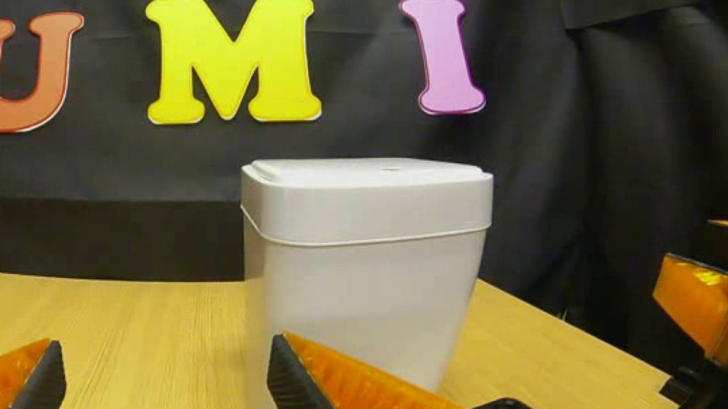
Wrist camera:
Between point x=532, y=243 and point x=47, y=228, the one lying at greater depth is point x=532, y=243.
Between point x=270, y=128 and point x=462, y=185, the one lying at greater depth is point x=270, y=128.
Between point x=486, y=12 and point x=178, y=174, the one lying at greater depth is point x=486, y=12.
